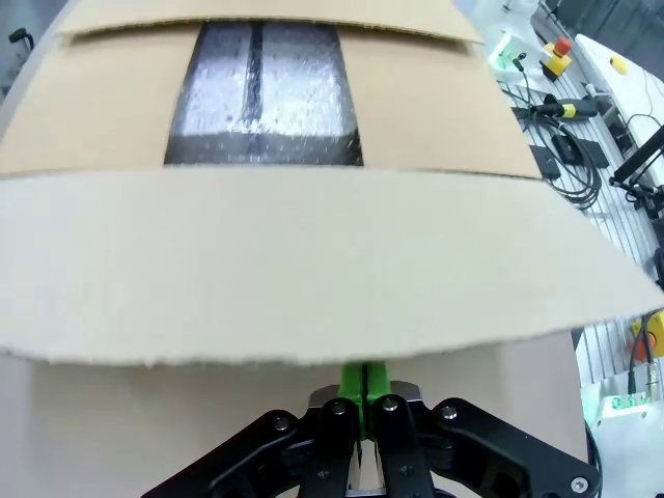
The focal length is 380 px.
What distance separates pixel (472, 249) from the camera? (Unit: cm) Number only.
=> 13
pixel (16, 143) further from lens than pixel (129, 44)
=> Nope.
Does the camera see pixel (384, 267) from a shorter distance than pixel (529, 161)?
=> Yep.
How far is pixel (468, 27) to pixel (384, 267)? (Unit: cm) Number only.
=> 27
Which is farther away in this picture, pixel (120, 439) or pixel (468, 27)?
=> pixel (468, 27)
